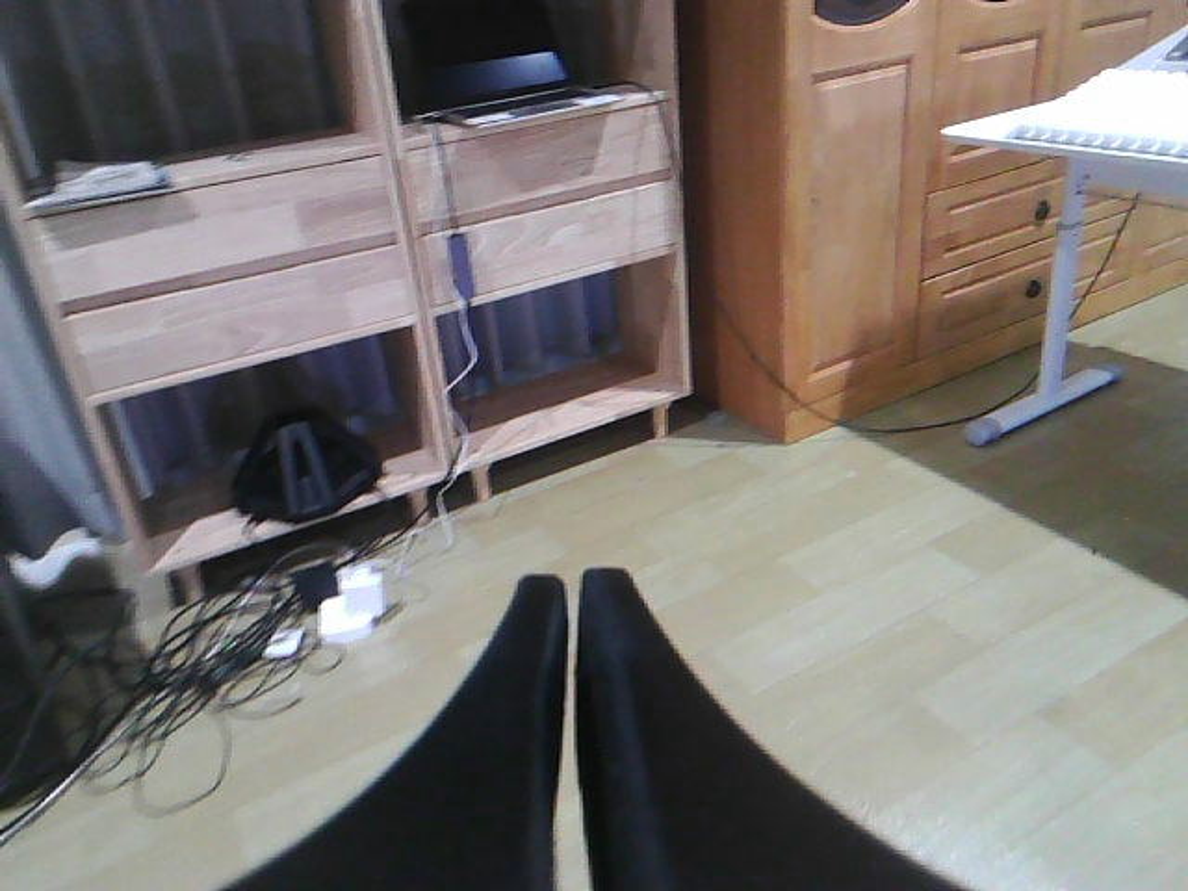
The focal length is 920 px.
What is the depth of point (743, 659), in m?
1.46
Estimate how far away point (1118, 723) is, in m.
1.27
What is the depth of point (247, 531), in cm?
174.3
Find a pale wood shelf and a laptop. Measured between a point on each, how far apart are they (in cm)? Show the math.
Pale wood shelf: at (225, 231), depth ≈ 151.3 cm
Laptop: at (492, 84), depth ≈ 181.3 cm
Offset in the image plane ≈ 53.4 cm
Depth offset = 181.3 − 151.3 = 30.0 cm
Total distance = √(offset in the image plane² + depth offset²) = √(53.4² + 30.0²) = 61.2 cm
